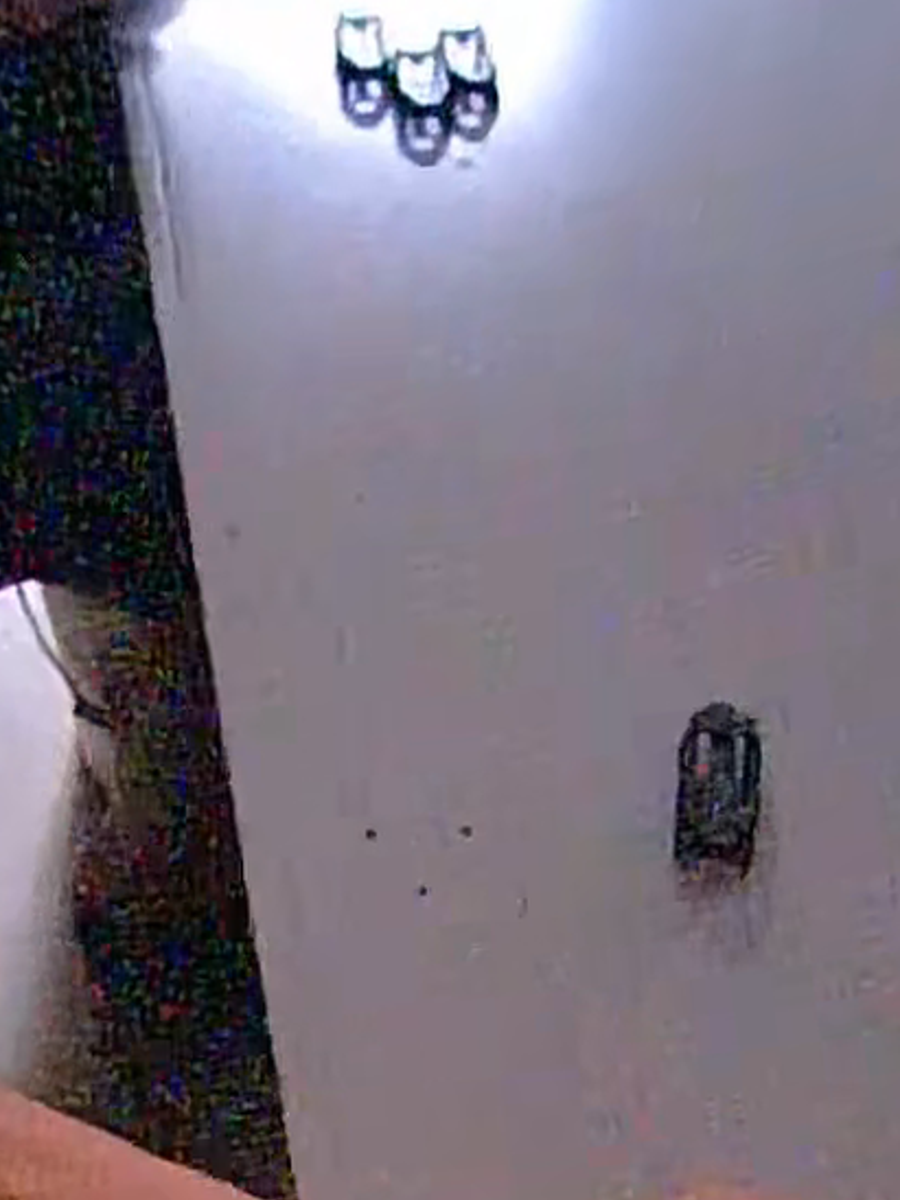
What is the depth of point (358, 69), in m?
0.646
